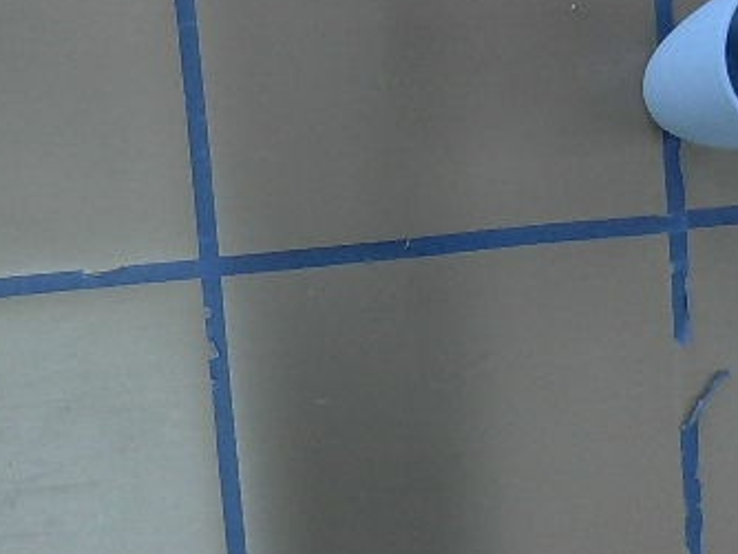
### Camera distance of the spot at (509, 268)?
53.2 cm

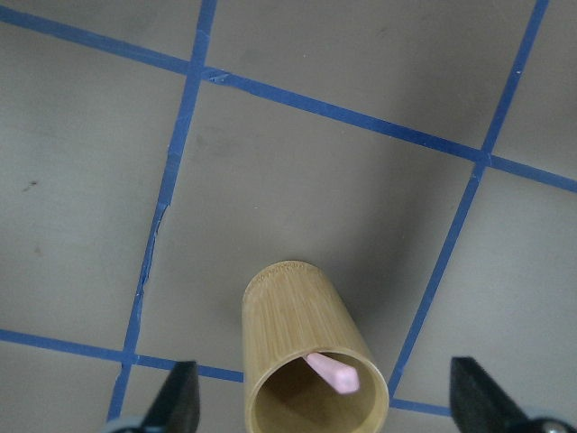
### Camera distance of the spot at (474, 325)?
38.2 cm

